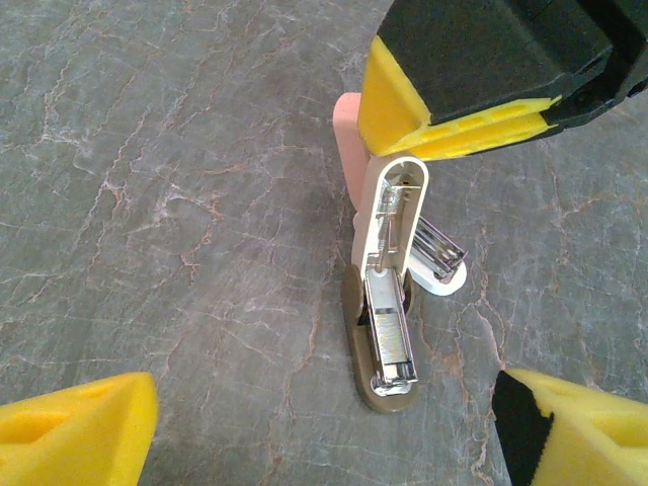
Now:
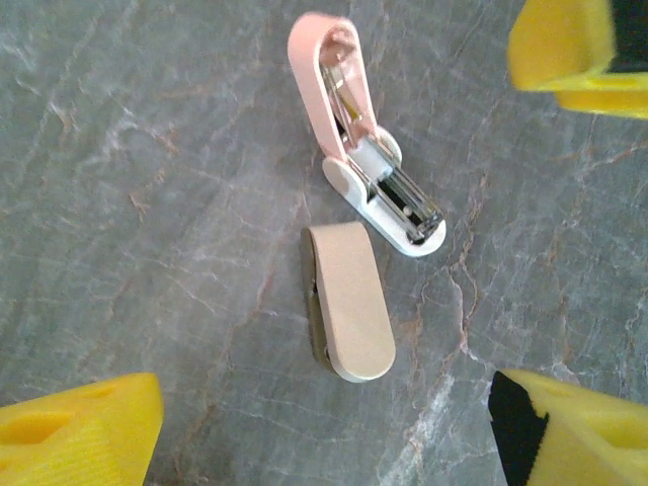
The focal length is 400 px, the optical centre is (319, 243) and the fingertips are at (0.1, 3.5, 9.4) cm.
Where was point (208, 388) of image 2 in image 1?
[271, 439]
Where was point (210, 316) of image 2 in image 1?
[266, 364]
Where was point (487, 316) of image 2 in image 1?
[517, 345]
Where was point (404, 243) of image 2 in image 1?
[433, 282]
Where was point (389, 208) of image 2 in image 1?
[417, 251]
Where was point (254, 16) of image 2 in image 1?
[276, 113]
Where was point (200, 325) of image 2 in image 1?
[258, 374]
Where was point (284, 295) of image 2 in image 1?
[333, 338]
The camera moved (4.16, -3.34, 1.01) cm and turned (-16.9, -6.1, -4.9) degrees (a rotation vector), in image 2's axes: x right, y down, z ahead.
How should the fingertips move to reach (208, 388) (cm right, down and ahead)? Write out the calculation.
Match in image 1: (271, 439)
Lens distortion: small
Without the rotation = (271, 439) rotated by (16.9, 6.1, 4.9) degrees = (306, 304)
Parallax in x = 306 − 208 = 98 px
Pixels from centre = 306 − 319 = -13 px
Depth = (focal length × move right − pixels from centre × move ahead) ÷ parallax = (400 × 4.16 − (-13) × 1.01) ÷ 98 = (1664 − (-13.13)) ÷ 98 = 1677.13 ÷ 98 = 17.1 cm
Right of the camera = (x − centre x) × depth ÷ focal length = (208 − 319) × 17.1 ÷ 400 = -4.7 cm
Down from the camera = (y − centre y) × depth ÷ focal length = (388 − 243) × 17.1 ÷ 400 = 6.2 cm
Offset = (right, down, depth) − fingertips = (-4.7, 6.2, 17.1) − (0.1, 3.5, 9.4) = (-4.8, 2.7, 7.7) cm
Would closing now pinch that exact spot? no
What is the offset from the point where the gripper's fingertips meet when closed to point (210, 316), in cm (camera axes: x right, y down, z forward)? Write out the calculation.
Match in image 1: (266, 364)
Lens distortion: small
Without the rotation = (266, 364) rotated by (16.9, 6.1, 4.9) degrees = (306, 239)
Parallax in x = 306 − 210 = 96 px
Pixels from centre = 306 − 319 = -13 px
Depth = (focal length × move right − pixels from centre × move ahead) ÷ parallax = (400 × 4.16 − (-13) × 1.01) ÷ 96 = (1664 − (-13.13)) ÷ 96 = 1677.13 ÷ 96 = 17.5 cm
Right of the camera = (x − centre x) × depth ÷ focal length = (210 − 319) × 17.5 ÷ 400 = -4.8 cm
Down from the camera = (y − centre y) × depth ÷ focal length = (316 − 243) × 17.5 ÷ 400 = 3.2 cm
Offset = (right, down, depth) − fingertips = (-4.8, 3.2, 17.5) − (0.1, 3.5, 9.4) = (-4.9, -0.3, 8.1) cm
Would closing now pinch that exact spot? no
